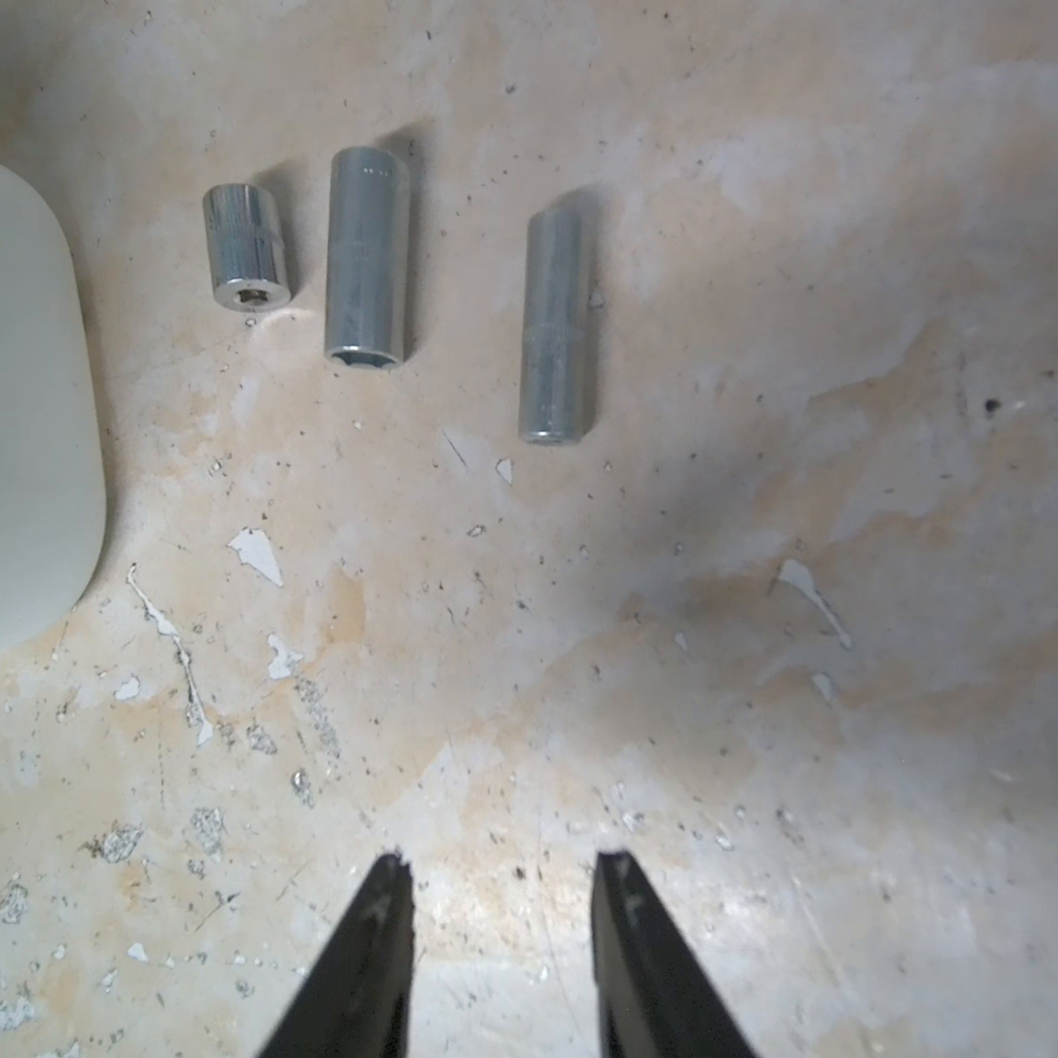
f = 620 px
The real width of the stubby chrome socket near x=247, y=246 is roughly nineteen millimetres.
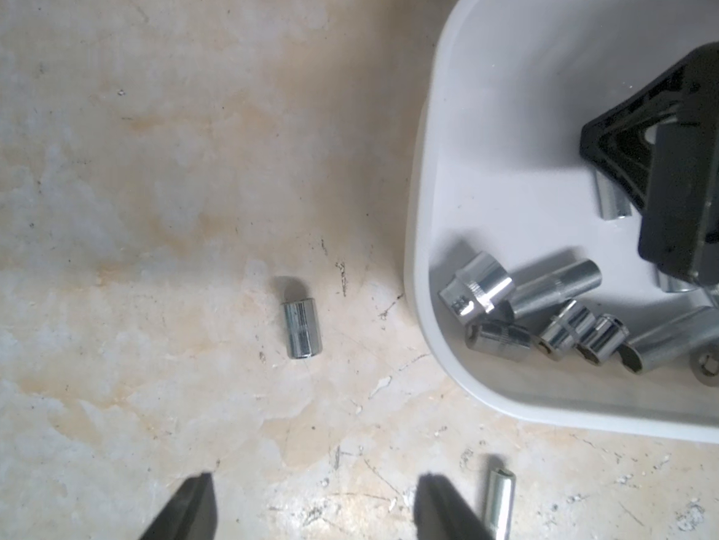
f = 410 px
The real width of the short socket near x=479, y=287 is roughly thirty millimetres.
